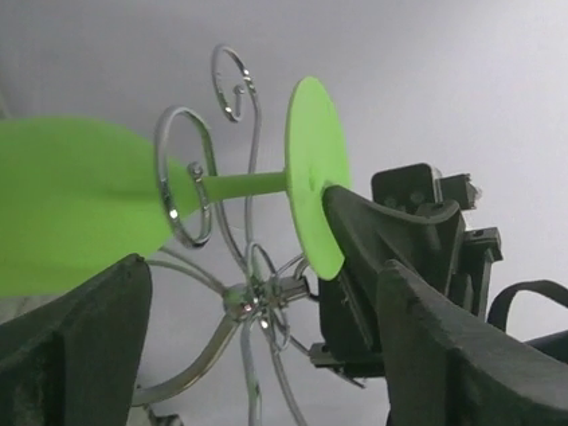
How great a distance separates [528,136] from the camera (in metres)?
0.67

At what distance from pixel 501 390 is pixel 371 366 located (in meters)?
0.20

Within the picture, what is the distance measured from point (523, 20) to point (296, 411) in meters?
0.58

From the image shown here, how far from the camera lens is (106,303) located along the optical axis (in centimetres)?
10.7

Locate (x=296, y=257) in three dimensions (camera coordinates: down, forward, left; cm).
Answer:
(5.3, 70.3, -1.5)

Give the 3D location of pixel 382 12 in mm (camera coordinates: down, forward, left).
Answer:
(-217, 620, -106)

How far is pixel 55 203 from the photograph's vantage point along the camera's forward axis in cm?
22.0

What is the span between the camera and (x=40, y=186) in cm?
22.2

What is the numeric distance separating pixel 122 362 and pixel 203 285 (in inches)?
25.42

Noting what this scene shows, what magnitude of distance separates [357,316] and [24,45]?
0.59 metres

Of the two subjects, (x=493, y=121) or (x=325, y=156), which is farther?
(x=493, y=121)

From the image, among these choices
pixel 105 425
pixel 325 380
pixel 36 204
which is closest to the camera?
pixel 105 425

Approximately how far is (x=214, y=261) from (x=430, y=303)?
0.65 meters

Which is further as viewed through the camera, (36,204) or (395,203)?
(395,203)

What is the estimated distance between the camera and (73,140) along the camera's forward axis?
23.2cm

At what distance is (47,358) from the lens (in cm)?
8.2

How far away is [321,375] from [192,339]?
0.18 metres

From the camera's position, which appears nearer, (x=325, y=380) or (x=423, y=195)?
(x=423, y=195)

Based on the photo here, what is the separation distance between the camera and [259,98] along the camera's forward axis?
66.6cm

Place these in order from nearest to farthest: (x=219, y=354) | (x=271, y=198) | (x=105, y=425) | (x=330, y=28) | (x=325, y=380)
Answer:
(x=105, y=425) < (x=219, y=354) < (x=330, y=28) < (x=271, y=198) < (x=325, y=380)

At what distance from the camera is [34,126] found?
0.786ft

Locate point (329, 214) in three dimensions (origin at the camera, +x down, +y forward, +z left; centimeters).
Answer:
(0.0, 22.2, -1.7)

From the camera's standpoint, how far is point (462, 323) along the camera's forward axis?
0.10 meters
